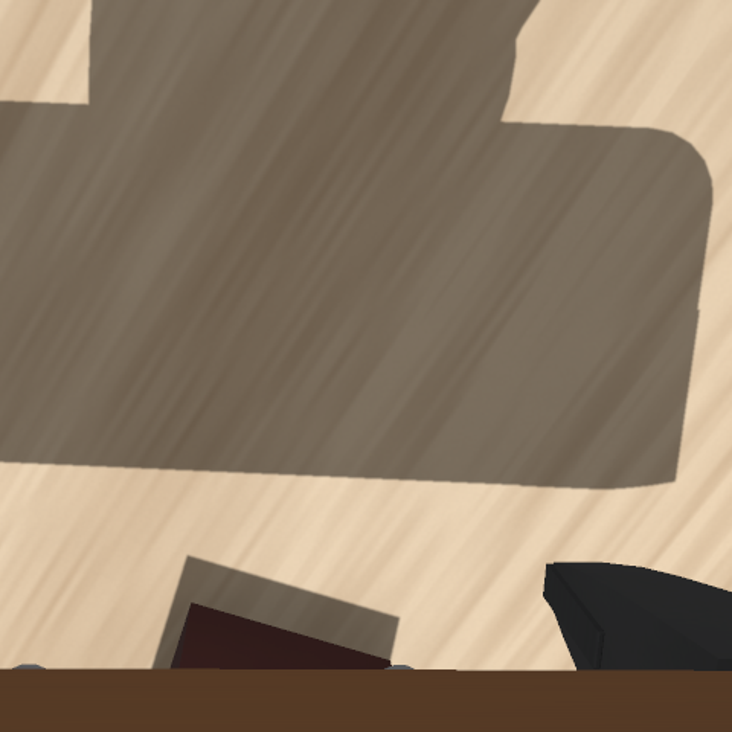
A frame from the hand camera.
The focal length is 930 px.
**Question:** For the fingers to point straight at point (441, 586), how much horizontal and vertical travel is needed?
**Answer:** Right 4.1 centimeters, then down 1.7 centimeters

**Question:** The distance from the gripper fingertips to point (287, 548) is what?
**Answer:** 3.4 centimeters

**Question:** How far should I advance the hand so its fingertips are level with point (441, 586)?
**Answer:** 2.9 centimeters

